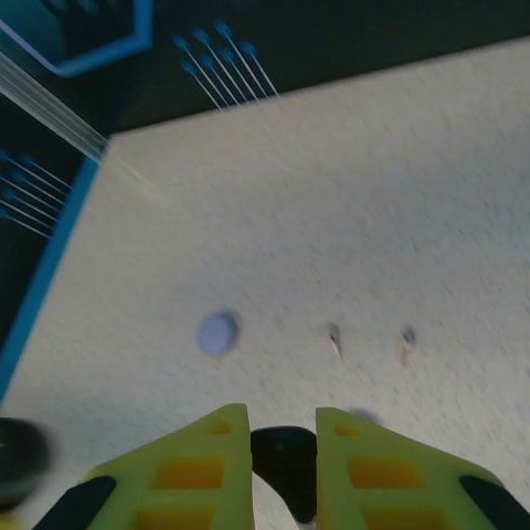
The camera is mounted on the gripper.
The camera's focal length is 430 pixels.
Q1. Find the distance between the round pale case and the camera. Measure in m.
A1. Roughly 0.498 m

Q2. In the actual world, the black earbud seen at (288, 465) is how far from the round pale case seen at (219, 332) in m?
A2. Roughly 0.416 m

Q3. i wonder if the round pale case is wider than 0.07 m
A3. No

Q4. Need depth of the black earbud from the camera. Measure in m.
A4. Roughly 0.089 m

